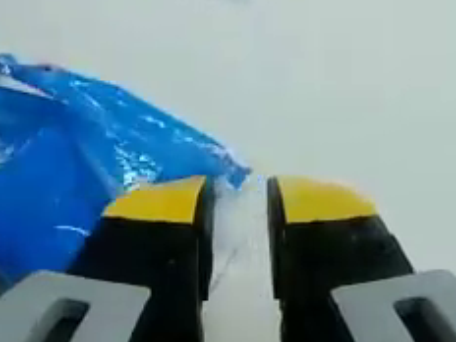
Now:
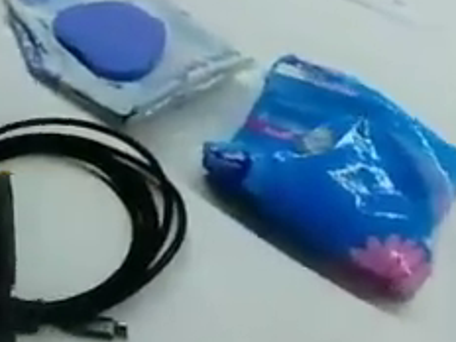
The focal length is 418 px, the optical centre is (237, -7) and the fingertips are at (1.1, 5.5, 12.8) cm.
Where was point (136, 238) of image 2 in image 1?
out of view
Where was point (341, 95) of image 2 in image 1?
[37, 98]
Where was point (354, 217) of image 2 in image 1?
[28, 235]
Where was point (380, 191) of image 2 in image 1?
[62, 203]
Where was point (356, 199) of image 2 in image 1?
[34, 214]
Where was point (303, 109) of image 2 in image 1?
out of view
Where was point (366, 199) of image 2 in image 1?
[47, 213]
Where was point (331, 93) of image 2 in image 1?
[28, 97]
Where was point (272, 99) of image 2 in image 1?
out of view
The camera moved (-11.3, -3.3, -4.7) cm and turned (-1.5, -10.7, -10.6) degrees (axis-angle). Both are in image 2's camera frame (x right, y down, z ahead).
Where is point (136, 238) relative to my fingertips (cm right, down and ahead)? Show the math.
In image 1: out of view, so can't triangulate
Depth ≈ 17.0 cm
Right of the camera ≈ -4.8 cm
Down from the camera ≈ 11.7 cm
From the fingertips = (right, down, depth) - fingertips = (-4.8, 11.7, 17.0) - (1.1, 5.5, 12.8) = (-5.9, 6.2, 4.2) cm
Between the fingers? no
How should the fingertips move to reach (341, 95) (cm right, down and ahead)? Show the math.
In image 1: (37, 98)
Lens distortion: too large to triangulate
Depth ≈ 20.8 cm
Right of the camera ≈ 5.4 cm
Down from the camera ≈ 5.3 cm
From the fingertips = (right, down, depth) - fingertips = (5.4, 5.3, 20.8) - (1.1, 5.5, 12.8) = (4.3, -0.2, 8.0) cm
Between the fingers? no
